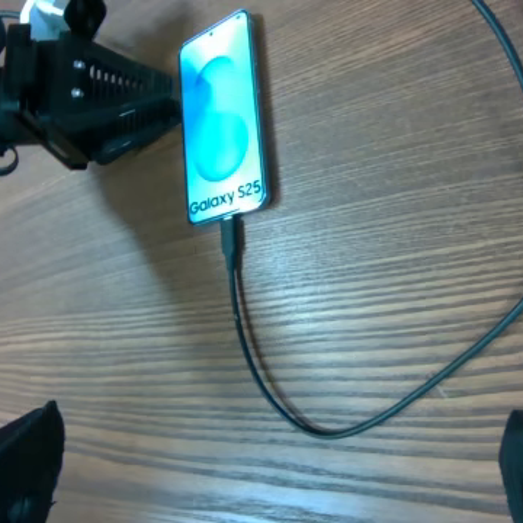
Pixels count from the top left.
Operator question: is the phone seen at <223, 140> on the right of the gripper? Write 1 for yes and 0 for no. 0
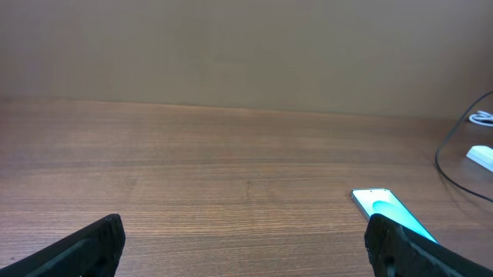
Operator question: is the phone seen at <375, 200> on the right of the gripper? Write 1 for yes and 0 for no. 1
